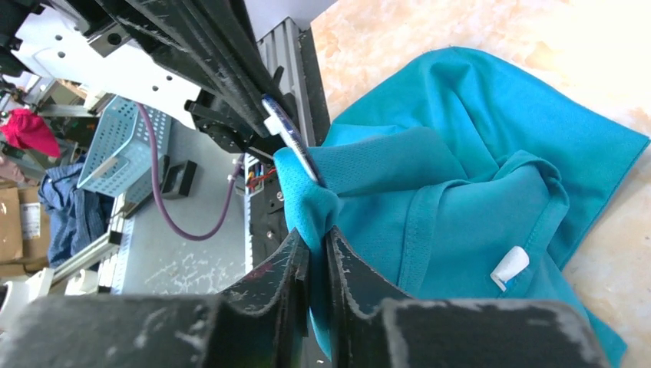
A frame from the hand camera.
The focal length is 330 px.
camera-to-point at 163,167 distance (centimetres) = 68.3
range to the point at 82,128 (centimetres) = 291.6
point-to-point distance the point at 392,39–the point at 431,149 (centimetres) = 30.9
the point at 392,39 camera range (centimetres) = 45.4
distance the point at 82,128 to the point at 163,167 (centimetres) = 292.2
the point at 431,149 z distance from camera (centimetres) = 20.4
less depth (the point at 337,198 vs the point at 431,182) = point at 337,198
